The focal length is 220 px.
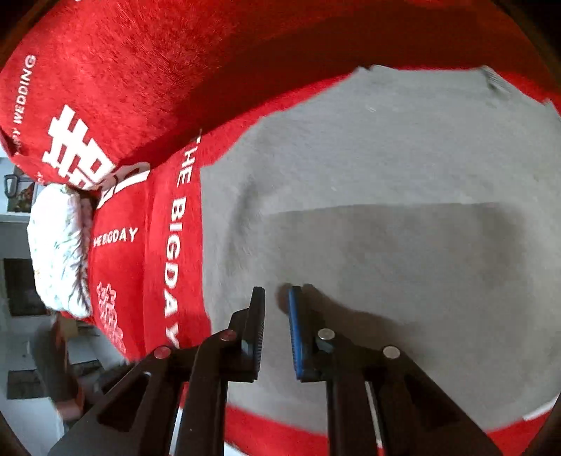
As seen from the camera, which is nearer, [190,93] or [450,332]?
[450,332]

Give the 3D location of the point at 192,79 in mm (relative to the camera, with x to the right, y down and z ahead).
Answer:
(-89, -164, 168)

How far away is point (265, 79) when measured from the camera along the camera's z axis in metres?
0.18

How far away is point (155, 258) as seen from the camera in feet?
0.95

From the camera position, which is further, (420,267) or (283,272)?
(283,272)

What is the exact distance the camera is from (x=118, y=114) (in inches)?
8.14

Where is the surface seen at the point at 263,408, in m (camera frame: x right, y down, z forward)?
(-0.012, 0.141, 0.136)

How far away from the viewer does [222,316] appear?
0.17 meters

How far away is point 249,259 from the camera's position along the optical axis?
0.559 feet

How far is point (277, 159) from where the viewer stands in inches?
7.12

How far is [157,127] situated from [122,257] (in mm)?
291

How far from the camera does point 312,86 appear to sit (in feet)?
0.60

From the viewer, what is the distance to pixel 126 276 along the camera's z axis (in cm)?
36.2

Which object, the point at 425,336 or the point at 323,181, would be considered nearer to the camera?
the point at 425,336

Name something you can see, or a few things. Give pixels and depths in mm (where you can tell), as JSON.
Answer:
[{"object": "garment", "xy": [403, 218]}, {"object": "red cloth", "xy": [123, 105], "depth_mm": 194}]

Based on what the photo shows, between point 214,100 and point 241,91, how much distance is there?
35mm

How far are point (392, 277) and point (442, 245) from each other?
0.04 meters

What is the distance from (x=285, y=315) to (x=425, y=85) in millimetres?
232
